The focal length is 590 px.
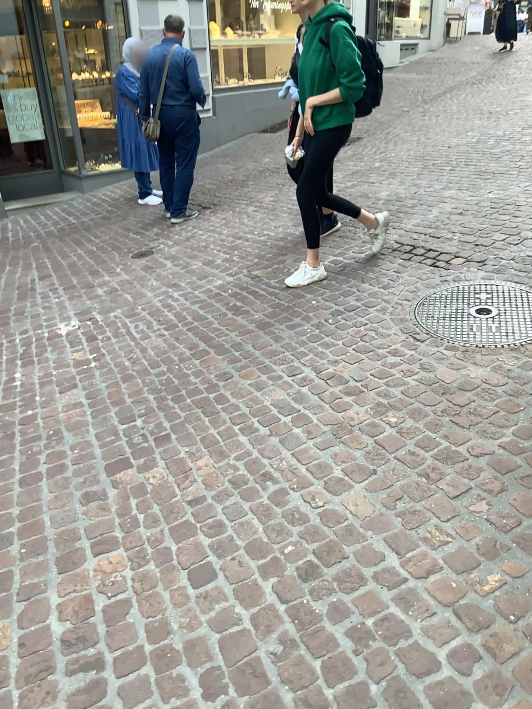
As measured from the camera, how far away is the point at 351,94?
10.8ft

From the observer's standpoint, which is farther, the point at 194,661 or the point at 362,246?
the point at 362,246

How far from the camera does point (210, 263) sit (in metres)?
4.28

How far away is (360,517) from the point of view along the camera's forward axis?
1938 millimetres

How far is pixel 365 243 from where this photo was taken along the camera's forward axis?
164 inches

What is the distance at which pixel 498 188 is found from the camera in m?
4.77

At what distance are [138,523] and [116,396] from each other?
903 mm

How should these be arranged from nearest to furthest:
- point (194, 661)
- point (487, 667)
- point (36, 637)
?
point (487, 667) → point (194, 661) → point (36, 637)

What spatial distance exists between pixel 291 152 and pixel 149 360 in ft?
4.91

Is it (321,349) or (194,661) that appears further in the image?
(321,349)

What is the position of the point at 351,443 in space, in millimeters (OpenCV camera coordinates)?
(337, 373, 2287)

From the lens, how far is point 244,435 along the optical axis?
241 cm

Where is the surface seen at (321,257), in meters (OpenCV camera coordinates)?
(0.39, -0.61, 4.03)

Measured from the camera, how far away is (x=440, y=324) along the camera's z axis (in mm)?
3072

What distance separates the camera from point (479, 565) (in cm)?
172

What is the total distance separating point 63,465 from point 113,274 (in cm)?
227

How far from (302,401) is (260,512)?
2.22 feet

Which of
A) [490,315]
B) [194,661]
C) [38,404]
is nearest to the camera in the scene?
[194,661]

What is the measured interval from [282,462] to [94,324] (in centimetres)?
187

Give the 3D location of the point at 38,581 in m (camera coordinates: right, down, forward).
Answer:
(-0.71, 0.74, 1.85)

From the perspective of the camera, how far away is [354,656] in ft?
4.98

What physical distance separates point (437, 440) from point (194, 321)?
1.69 metres
